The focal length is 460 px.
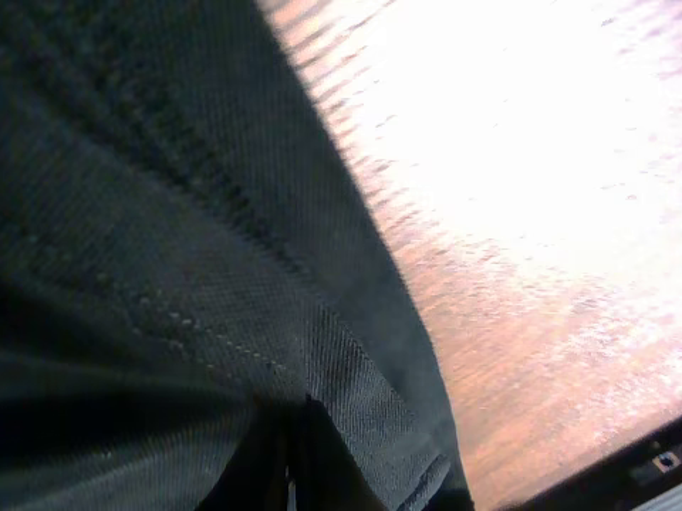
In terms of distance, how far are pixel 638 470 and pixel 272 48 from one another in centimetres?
24.2

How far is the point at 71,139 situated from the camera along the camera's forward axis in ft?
0.201

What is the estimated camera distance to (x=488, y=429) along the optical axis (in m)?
0.155

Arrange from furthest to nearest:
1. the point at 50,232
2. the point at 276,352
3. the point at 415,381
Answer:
the point at 415,381 > the point at 276,352 > the point at 50,232

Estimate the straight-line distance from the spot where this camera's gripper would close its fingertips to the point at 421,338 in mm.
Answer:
36

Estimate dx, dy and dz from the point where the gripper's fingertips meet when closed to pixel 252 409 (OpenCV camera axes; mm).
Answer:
(-9, -2, 3)

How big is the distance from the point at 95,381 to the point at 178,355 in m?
0.018

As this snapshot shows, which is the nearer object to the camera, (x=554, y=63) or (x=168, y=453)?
(x=554, y=63)

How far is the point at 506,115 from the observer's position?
0.079 metres

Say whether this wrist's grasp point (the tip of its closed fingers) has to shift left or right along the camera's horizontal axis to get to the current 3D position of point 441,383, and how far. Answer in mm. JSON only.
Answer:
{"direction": "right", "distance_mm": 37}

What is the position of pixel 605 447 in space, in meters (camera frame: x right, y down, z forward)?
(0.116, 0.085, 0.215)

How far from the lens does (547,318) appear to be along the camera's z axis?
12.6 cm

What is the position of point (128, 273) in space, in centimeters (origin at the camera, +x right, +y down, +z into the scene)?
(-3.6, 0.3, 7.5)

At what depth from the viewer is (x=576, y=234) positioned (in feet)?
0.352

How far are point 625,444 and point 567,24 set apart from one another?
8.46 inches

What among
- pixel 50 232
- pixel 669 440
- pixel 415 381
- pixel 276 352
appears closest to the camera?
pixel 50 232

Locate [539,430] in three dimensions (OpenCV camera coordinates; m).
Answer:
(0.070, 0.063, 0.172)

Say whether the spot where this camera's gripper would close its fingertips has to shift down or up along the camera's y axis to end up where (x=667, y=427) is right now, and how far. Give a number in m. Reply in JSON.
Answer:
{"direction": "down", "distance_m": 0.042}

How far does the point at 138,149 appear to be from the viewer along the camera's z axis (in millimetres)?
64

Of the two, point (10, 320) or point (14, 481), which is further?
point (14, 481)

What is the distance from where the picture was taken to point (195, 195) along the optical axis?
71 millimetres

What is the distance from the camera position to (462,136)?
0.078 metres

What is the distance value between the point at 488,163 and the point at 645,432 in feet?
0.652

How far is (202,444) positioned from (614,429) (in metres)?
0.179

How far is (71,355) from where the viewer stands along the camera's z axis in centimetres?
8.2

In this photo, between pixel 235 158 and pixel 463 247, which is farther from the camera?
pixel 463 247

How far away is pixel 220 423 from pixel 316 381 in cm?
2.3
